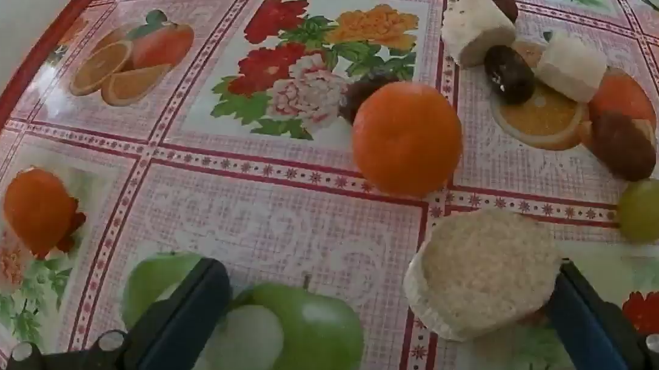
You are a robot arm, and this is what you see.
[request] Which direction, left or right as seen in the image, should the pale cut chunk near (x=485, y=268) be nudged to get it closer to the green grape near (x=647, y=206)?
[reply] right
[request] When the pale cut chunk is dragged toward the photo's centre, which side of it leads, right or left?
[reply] left
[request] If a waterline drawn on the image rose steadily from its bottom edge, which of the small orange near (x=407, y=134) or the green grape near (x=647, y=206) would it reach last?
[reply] the small orange
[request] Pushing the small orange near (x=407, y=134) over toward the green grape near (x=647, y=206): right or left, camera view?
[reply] right
